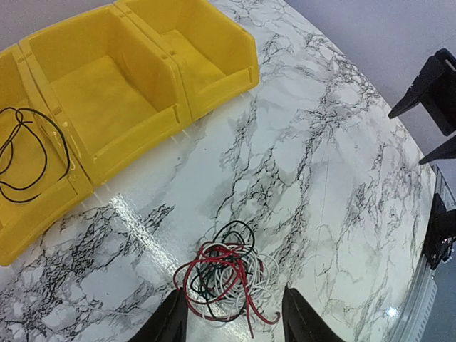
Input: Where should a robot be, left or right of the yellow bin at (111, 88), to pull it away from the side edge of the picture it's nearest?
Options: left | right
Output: right
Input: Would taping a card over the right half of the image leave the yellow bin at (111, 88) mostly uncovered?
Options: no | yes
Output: yes
